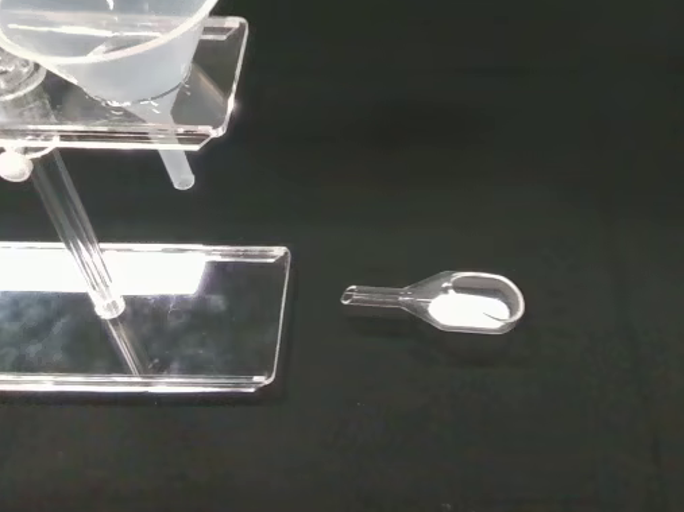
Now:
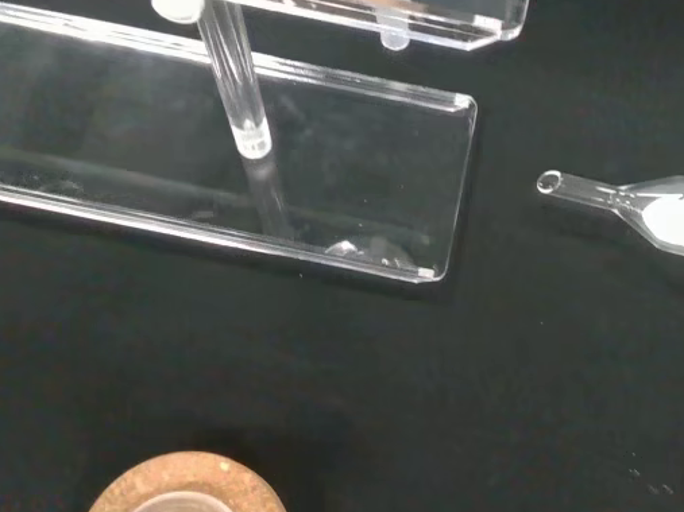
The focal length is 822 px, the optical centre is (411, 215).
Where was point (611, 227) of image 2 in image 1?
[407, 324]
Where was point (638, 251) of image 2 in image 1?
[429, 338]
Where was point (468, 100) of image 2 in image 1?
[283, 250]
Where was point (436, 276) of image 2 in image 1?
[267, 380]
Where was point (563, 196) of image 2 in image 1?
[361, 303]
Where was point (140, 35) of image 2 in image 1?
[17, 246]
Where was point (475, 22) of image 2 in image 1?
[198, 129]
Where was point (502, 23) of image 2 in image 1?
[212, 127]
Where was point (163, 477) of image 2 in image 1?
out of view
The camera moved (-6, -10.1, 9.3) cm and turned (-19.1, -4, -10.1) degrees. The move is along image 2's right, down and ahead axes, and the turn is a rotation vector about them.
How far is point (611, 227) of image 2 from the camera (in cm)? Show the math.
Same point in image 1: (407, 324)
Lens distortion: small
Without the rotation = (407, 324) rotated by (19.1, 4, 10.1) degrees = (470, 51)
Parallax in y = 51 − 227 = -176 px
Pixels from centre = 51 − 215 = -164 px
Depth = (focal length × move down − pixels from centre × move ahead) ÷ parallax = (822 × (-10.1) − (-164) × 9.3) ÷ (-176) = (-8302.2 − (-1525.2)) ÷ (-176) = -6777 ÷ (-176) = 38.5 cm
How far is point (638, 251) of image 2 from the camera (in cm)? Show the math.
Same point in image 1: (429, 338)
Lens distortion: small
Without the rotation = (429, 338) rotated by (19.1, 4, 10.1) degrees = (489, 69)
Parallax in y = 69 − 251 = -182 px
Pixels from centre = 69 − 215 = -146 px
Depth = (focal length × move down − pixels from centre × move ahead) ÷ parallax = (822 × (-10.1) − (-146) × 9.3) ÷ (-182) = (-8302.2 − (-1357.8)) ÷ (-182) = -6944.4 ÷ (-182) = 38.2 cm
